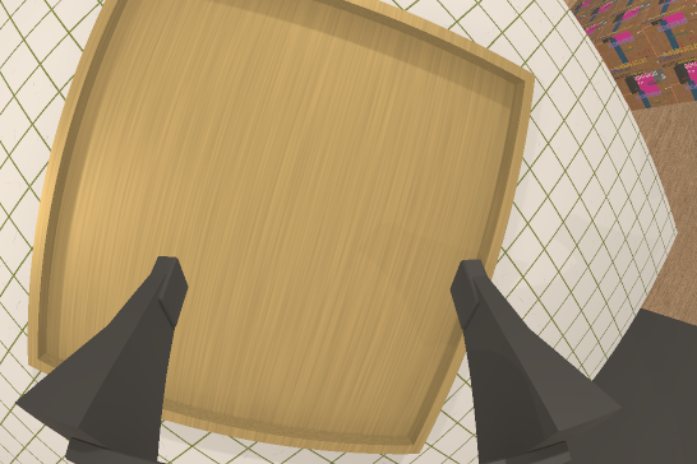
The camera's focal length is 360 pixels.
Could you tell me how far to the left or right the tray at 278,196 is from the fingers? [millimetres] 20 mm to the left
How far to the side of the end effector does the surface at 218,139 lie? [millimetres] 50 mm to the left
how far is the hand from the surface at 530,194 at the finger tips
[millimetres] 167 mm
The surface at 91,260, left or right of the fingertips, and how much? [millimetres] 121 mm to the left
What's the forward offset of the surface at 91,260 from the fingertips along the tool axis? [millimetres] 38 mm
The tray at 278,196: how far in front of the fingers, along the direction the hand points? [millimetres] 70 mm
